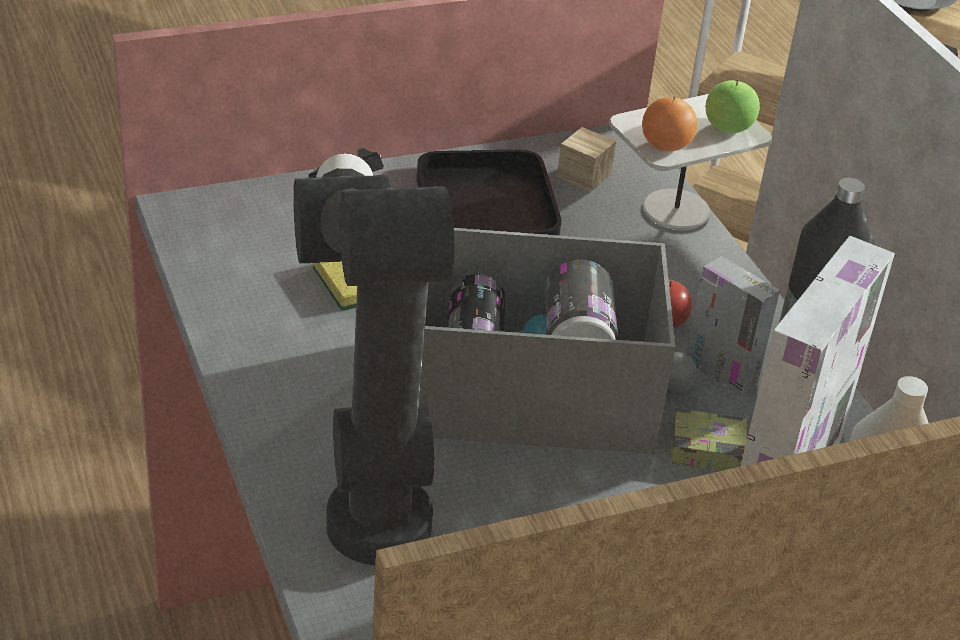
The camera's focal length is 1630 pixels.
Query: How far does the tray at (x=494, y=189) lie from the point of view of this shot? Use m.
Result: 2.38
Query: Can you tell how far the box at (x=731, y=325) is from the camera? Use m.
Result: 2.03
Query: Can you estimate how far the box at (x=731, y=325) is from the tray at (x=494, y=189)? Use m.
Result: 0.50
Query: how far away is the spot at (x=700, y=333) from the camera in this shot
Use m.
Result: 2.07
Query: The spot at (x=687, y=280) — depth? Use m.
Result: 2.25
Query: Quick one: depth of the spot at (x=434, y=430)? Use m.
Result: 1.96
